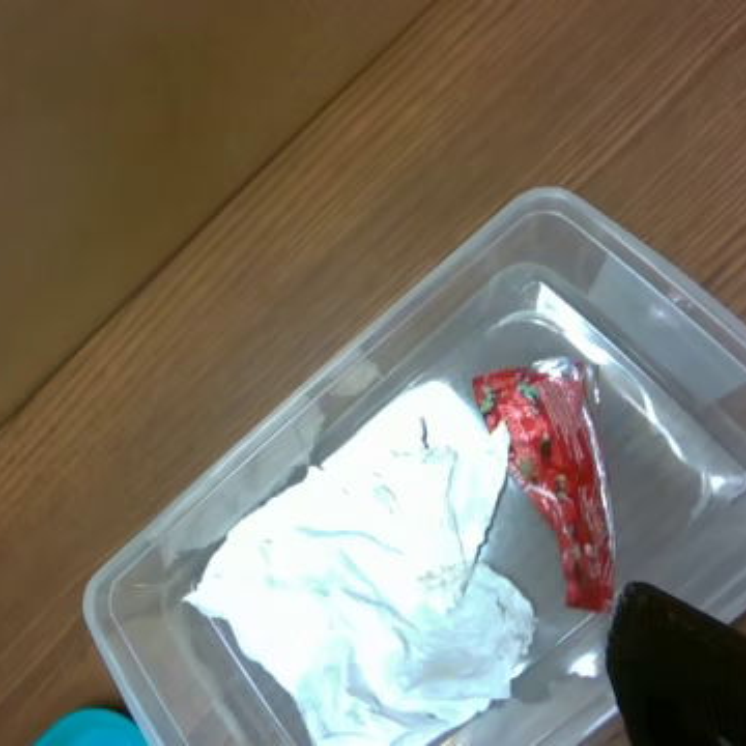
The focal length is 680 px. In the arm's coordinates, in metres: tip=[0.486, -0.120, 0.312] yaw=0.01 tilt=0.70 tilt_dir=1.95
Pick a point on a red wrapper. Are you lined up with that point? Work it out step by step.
Red wrapper: pixel (535, 396)
Where the gripper would land if it went straight down: (444, 545)
Offset right in the image ≈ 0.052 m
Offset up in the image ≈ 0.079 m
Image right, in the arm's axes = (cos(yaw), sin(yaw)) = (cos(0.01), sin(0.01)) = (1.000, 0.010)
Image up, in the arm's axes = (-sin(yaw), cos(yaw)) = (-0.010, 1.000)
Move = offset right * image right + offset up * image up = 0.052 * (1.000, 0.010) + 0.079 * (-0.010, 1.000) = (0.051, 0.080) m
New position = tip + move = (0.486, -0.120) + (0.051, 0.080) = (0.537, -0.040) m
Length of the move = sqrt(0.051^2 + 0.080^2) = 0.095 m
Lined up (within 0.02 m)? 0.095 >= 0.02, so no
